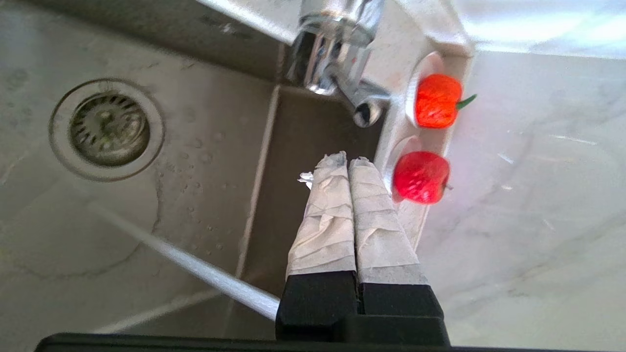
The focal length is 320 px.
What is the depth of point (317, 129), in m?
0.52
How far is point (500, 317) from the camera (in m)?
0.48
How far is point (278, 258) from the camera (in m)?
0.57
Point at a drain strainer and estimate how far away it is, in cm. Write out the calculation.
Location: (105, 121)
Edges: (70, 169), (141, 93)
Size in pixels = sqrt((141 - 70)^2 + (169 - 93)^2) = 104 px
True size: about 12.0 cm
Distance = focal length * true size / size in pixels = 320 * 12.0 / 104 = 36.9 cm
